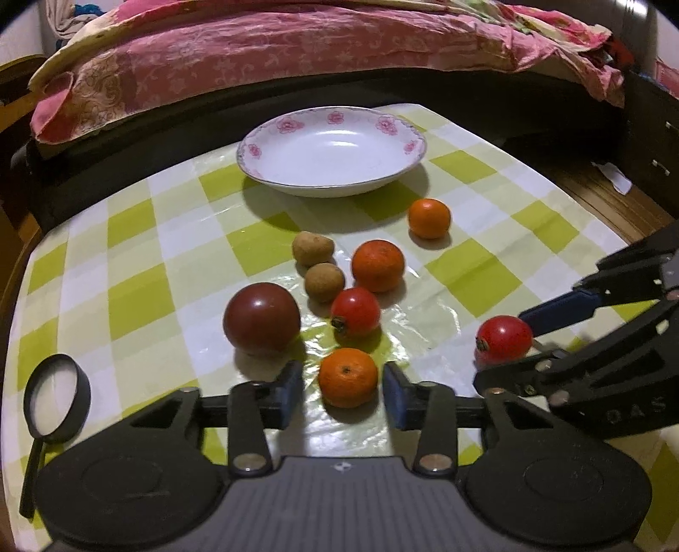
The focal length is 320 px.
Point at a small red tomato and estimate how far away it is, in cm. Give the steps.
Location: (355, 311)
Opposite edges: (355, 287), (355, 340)
Size in pixels = 340 - 287 = 53 px
Actual size ≈ 3.0 cm
Distance from the camera = focal length × actual size / size in pixels = 320 × 3.0 / 53 = 18.1 cm
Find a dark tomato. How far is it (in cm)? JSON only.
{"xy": [261, 319], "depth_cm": 15.3}
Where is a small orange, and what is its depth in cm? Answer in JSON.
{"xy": [348, 377], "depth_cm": 14.5}
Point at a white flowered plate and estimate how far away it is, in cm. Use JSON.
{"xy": [255, 151], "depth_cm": 29.4}
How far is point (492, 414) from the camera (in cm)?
8.2
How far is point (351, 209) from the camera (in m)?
0.262
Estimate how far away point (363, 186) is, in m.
0.233
